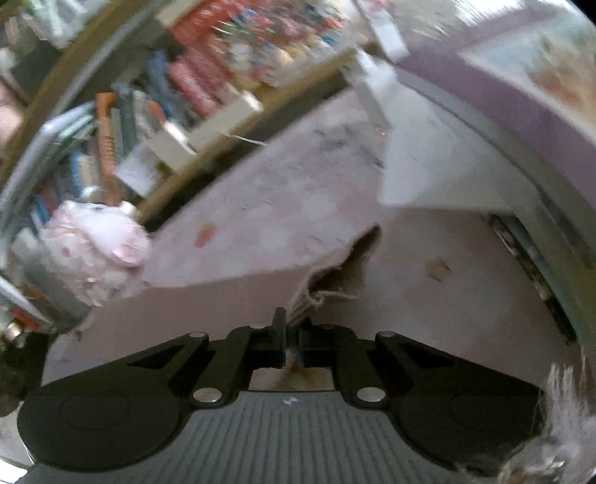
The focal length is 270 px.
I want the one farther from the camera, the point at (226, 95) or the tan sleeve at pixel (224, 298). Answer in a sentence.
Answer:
Of the two, the point at (226, 95) and the tan sleeve at pixel (224, 298), the farther is the point at (226, 95).
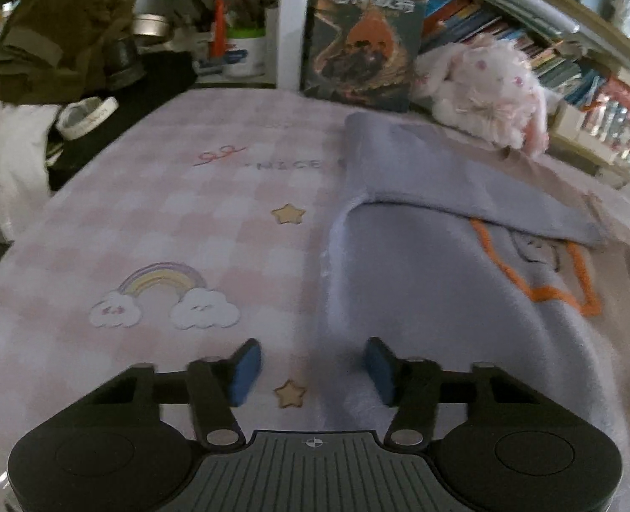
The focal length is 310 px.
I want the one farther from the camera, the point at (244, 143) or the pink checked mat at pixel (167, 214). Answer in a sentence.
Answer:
Of the two, the point at (244, 143) and the pink checked mat at pixel (167, 214), the farther is the point at (244, 143).
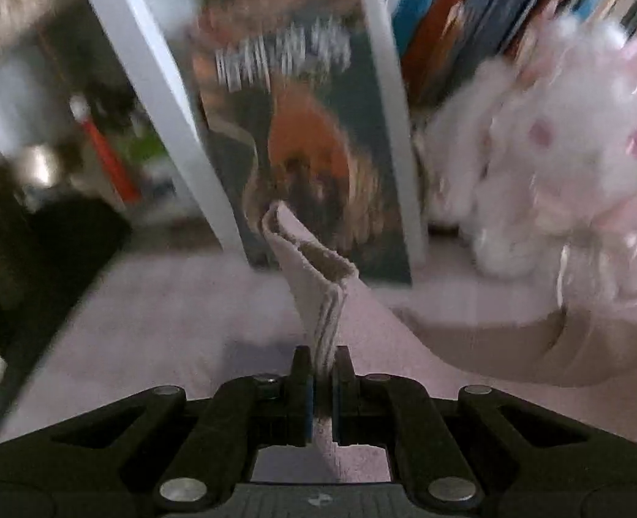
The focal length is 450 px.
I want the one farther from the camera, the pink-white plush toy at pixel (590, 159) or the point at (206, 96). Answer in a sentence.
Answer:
Of the two, the pink-white plush toy at pixel (590, 159) and the point at (206, 96), the farther is the point at (206, 96).
